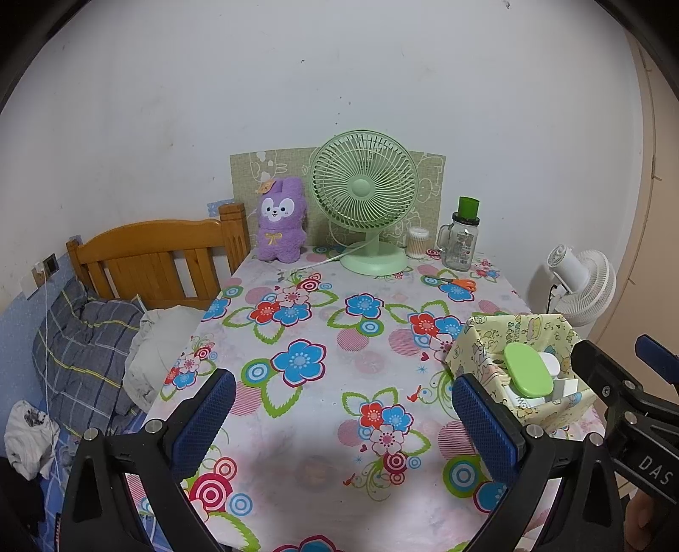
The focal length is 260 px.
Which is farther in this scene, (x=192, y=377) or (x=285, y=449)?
(x=192, y=377)

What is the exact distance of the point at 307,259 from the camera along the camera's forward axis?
0.676 m

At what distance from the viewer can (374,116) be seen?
1.822 ft

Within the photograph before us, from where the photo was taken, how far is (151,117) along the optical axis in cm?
49.6

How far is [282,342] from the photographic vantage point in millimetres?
421

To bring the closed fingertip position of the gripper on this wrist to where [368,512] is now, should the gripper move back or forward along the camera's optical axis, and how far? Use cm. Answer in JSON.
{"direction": "forward", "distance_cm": 7.1}

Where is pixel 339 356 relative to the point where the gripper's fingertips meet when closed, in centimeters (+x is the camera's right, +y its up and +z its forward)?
(-0.4, -5.8, 26.6)

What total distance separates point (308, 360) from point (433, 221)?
554 millimetres

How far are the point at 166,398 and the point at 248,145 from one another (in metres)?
0.635

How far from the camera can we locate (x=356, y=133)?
417mm

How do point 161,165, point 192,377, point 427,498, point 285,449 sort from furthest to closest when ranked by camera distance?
point 161,165 > point 192,377 > point 285,449 > point 427,498

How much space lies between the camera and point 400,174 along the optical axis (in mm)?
441

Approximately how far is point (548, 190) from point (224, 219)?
3.407ft

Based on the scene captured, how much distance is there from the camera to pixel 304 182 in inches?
25.73

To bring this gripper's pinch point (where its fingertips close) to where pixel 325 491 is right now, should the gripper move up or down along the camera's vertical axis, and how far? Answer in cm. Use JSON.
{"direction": "down", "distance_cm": 17.4}

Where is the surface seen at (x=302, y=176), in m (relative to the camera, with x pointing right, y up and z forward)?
(-0.107, 0.325, 0.646)

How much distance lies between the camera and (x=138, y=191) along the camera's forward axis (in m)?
0.628

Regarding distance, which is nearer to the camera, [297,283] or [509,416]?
[509,416]

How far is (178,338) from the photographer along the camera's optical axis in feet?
1.647

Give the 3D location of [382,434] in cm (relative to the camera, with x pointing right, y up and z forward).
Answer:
(4.8, -16.8, 28.4)

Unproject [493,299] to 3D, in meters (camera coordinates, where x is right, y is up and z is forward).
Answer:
(0.345, -0.006, 0.524)

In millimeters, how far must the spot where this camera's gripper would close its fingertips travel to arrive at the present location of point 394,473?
205

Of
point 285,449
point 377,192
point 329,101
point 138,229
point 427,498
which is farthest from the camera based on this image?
point 138,229

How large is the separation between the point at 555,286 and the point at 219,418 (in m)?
0.960

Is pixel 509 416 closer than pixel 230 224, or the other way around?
pixel 509 416

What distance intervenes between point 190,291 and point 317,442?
784mm

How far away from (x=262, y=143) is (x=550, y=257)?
95.9 cm
